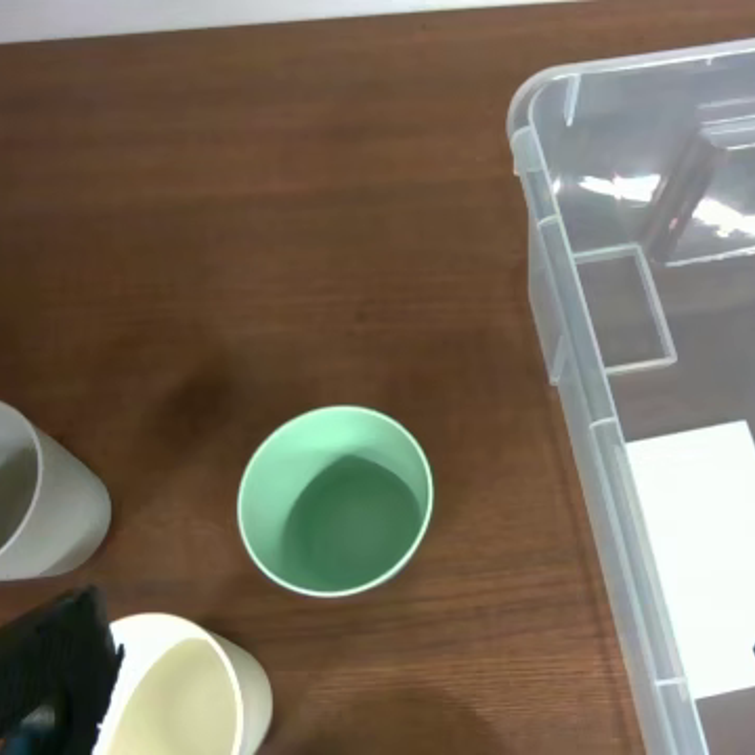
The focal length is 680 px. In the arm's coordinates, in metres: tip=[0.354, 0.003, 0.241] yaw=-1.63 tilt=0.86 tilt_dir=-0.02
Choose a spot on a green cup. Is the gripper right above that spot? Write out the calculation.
Green cup: pixel (338, 479)
Where the gripper would land: (461, 654)
Error right in the image ≈ -0.063 m
Error up in the image ≈ 0.082 m
Image right, in the arm's axes = (cos(yaw), sin(yaw)) = (cos(-1.63), sin(-1.63)) = (-0.059, -0.998)
Image up, in the arm's axes = (-sin(yaw), cos(yaw)) = (0.998, -0.059)
Move = error right × image right + error up × image up = -0.063 × (-0.059, -0.998) + 0.082 × (0.998, -0.059) = (0.086, 0.058) m
Target = tip + move = (0.354, 0.003) + (0.086, 0.058) = (0.440, 0.061) m
Length of the move = √(0.086² + 0.058²) = 0.104 m
Lined up (within 0.02 m)? 0.104 ≥ 0.02, so no
